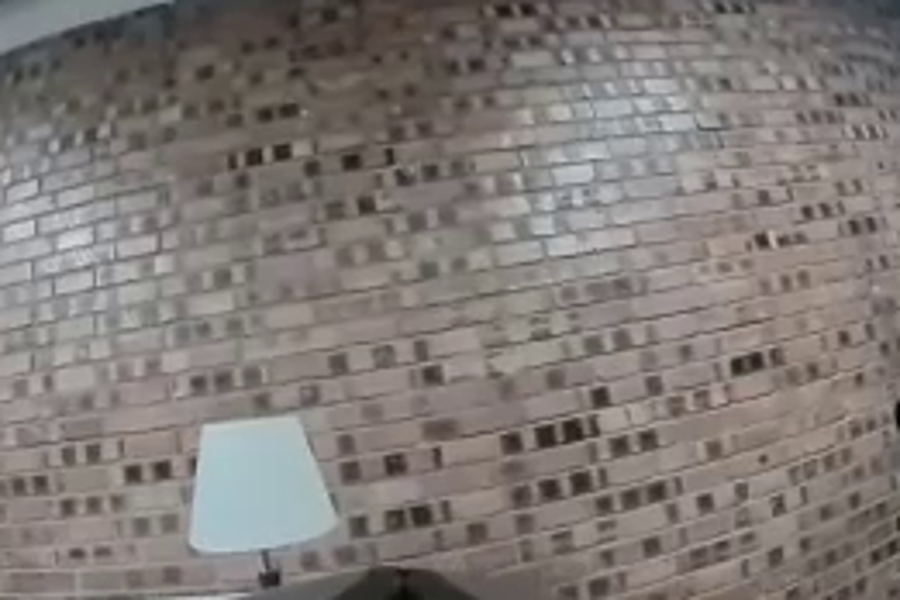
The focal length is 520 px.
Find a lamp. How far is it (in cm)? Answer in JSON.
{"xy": [253, 498], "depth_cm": 64.8}
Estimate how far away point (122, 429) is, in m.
1.123
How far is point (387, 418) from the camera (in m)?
1.131
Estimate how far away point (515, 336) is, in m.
1.169
